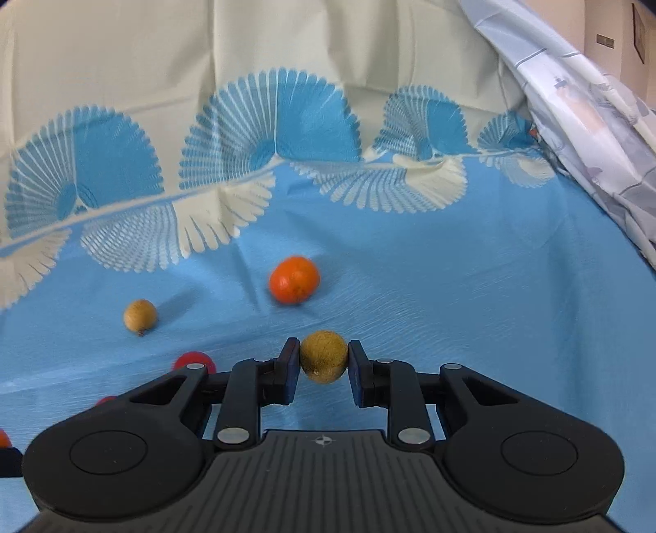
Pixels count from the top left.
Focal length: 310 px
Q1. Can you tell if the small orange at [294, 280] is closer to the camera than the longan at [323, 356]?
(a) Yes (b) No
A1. b

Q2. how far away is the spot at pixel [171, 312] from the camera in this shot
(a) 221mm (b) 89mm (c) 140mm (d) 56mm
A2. a

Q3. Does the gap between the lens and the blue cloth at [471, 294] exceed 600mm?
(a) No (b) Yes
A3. a

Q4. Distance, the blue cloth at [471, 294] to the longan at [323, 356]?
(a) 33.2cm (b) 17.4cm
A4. b

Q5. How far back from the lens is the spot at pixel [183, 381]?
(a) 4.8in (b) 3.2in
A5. b

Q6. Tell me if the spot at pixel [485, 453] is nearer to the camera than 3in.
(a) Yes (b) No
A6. a

